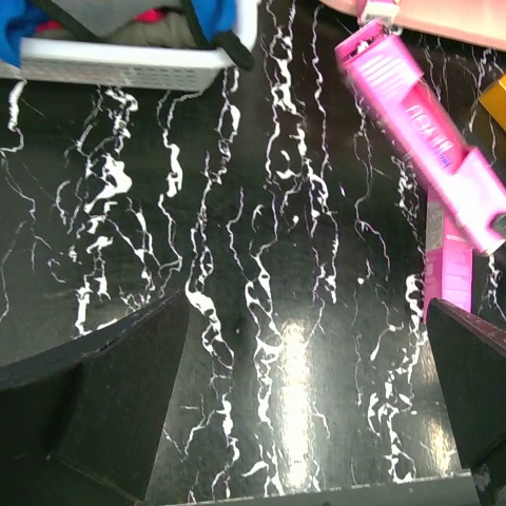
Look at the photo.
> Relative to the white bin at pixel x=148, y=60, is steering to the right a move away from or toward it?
Away from
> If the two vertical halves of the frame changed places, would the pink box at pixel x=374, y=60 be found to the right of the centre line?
No
